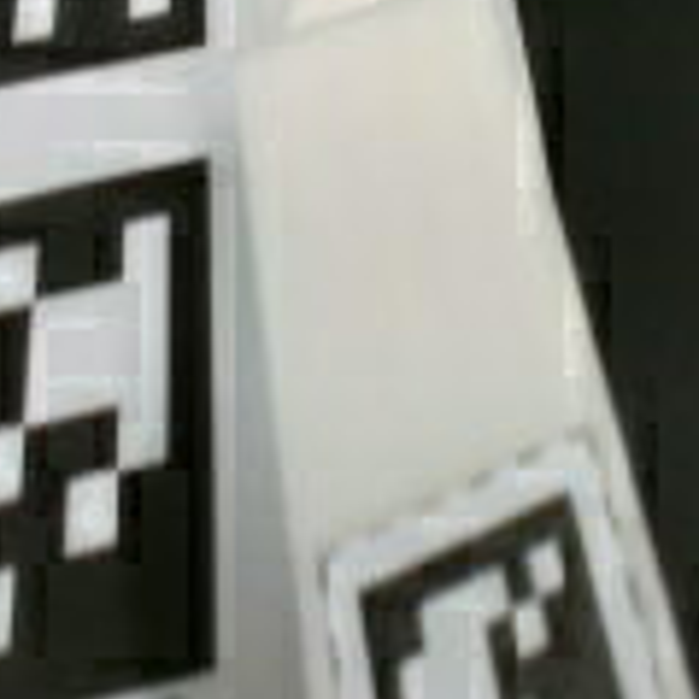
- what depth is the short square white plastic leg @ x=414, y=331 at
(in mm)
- I'd say 88 mm.
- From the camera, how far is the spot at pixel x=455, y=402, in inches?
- Estimated at 3.3 in.
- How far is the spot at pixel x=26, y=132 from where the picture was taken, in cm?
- I'd say 14.5 cm.
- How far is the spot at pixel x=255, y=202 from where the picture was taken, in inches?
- That's 3.8 in.
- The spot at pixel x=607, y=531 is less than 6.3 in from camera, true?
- yes
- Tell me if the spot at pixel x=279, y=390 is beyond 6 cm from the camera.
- yes
